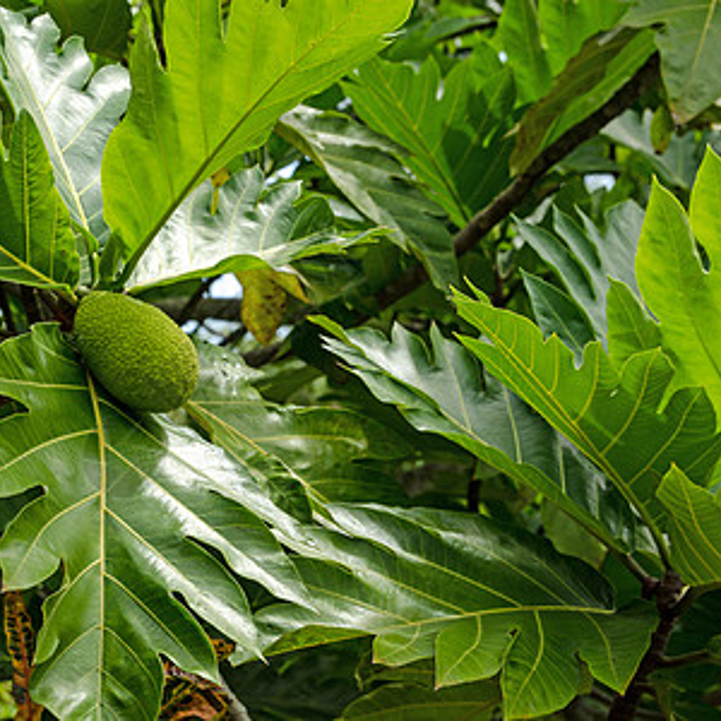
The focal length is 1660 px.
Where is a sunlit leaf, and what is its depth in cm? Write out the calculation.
Position in the image: (484, 421)
Edges: (323, 323), (633, 525)
Size in pixels = sqrt((633 - 323)^2 + (525 - 323)^2) = 370 px
Real size: about 37.3 cm
Distance = focal length * real size / size in pixels = 1660 * 37.3 / 370 = 167.3 cm
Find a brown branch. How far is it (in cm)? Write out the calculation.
Position in the image: (529, 179)
Edges: (380, 306), (657, 66)
Size in pixels = sqrt((657 - 380)^2 + (306 - 66)^2) = 367 px
Real size: about 44.5 cm
Distance = focal length * real size / size in pixels = 1660 * 44.5 / 367 = 201.3 cm
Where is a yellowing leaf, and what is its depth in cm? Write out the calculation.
Position in the image: (267, 301)
Edges: (258, 340), (272, 270)
Size in pixels = sqrt((272 - 258)^2 + (340 - 270)^2) = 71 px
Real size: about 8.2 cm
Distance = focal length * real size / size in pixels = 1660 * 8.2 / 71 = 191.7 cm
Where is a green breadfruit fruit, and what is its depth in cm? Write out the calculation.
Position in the image: (135, 352)
Edges: (82, 301), (186, 397)
Size in pixels = sqrt((186 - 82)^2 + (397 - 301)^2) = 142 px
Real size: about 12.2 cm
Distance = focal length * real size / size in pixels = 1660 * 12.2 / 142 = 142.6 cm
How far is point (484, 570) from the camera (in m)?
1.617
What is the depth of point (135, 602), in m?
1.370
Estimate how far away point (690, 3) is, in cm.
189.7
